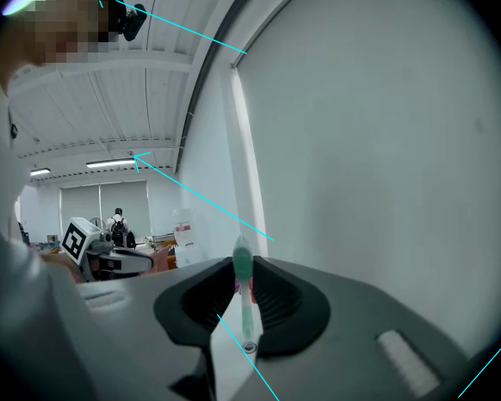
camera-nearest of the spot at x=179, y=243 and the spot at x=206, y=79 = spot at x=206, y=79
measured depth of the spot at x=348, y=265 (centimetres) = 43.0
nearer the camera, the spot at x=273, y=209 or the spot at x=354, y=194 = spot at x=354, y=194
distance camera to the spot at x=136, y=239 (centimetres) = 353.5
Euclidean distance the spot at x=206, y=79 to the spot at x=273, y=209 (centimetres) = 158.1
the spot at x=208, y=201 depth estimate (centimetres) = 123.4
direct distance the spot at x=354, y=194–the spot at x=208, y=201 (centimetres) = 114.6
